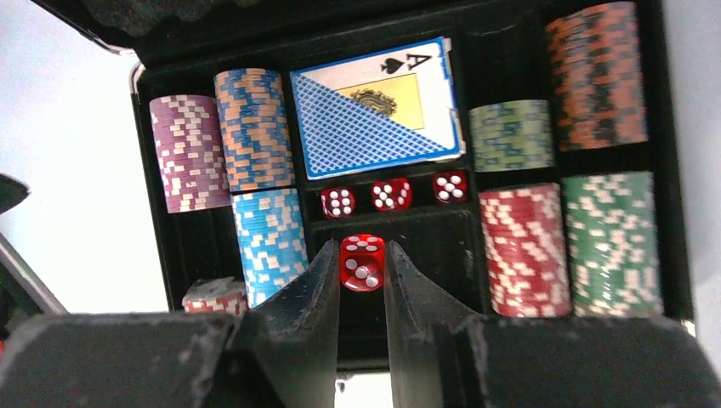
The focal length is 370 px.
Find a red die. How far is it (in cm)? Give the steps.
Location: (361, 261)
Endpoints: (362, 234), (362, 291)
Apparent size = 291 − 234 = 57 px
Physical size ≈ 2.3 cm
Distance from the camera = focal length × physical size ÷ apparent size = 370 × 2.3 ÷ 57 = 14.9 cm
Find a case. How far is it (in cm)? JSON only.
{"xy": [281, 36], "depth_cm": 20.6}
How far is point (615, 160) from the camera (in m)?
0.187
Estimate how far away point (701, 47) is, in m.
0.204
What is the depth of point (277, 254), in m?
0.207
